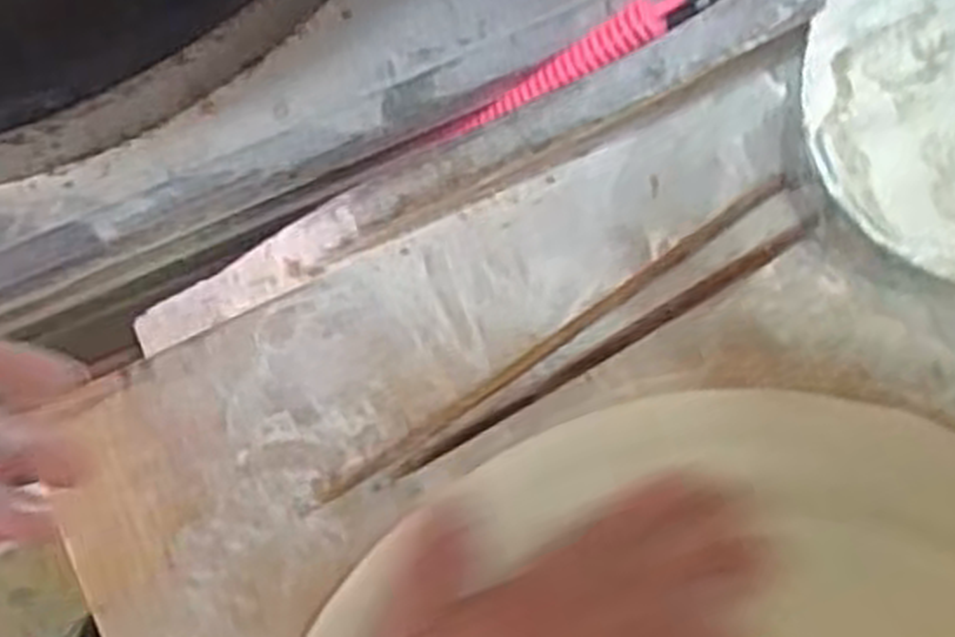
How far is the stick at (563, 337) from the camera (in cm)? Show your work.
Opposite edges: (334, 500), (789, 186)
Physical size ≈ 22.3 cm
Size in pixels = √((789 − 334)² + (500 − 186)²) = 553 px
Focal length ≈ 1130 px
Distance from the camera = focal length × physical size ÷ size in pixels = 1130 × 22.3 ÷ 553 = 45.6 cm
